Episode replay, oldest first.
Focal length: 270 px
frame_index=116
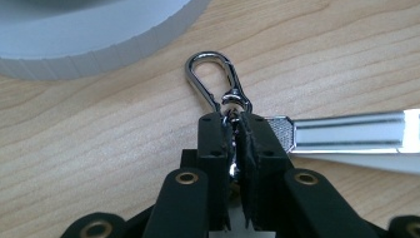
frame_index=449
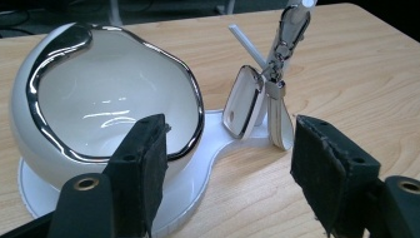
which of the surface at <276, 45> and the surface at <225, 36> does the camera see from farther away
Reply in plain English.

It's the surface at <225, 36>.

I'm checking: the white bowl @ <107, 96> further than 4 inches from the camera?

Yes

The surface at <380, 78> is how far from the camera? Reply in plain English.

I'd say 16.6 inches.

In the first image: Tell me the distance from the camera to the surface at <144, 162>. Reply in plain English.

The depth is 4.4 inches.

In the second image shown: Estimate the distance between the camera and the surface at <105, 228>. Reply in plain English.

Its depth is about 2.1 inches.

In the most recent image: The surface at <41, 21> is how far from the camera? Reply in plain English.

Approximately 59.9 inches.

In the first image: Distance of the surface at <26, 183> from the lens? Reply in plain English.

4.2 inches from the camera.

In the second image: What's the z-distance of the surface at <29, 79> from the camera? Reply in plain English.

I'd estimate 5.8 inches.

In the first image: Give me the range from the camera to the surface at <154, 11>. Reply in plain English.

Depth: 5.1 inches.

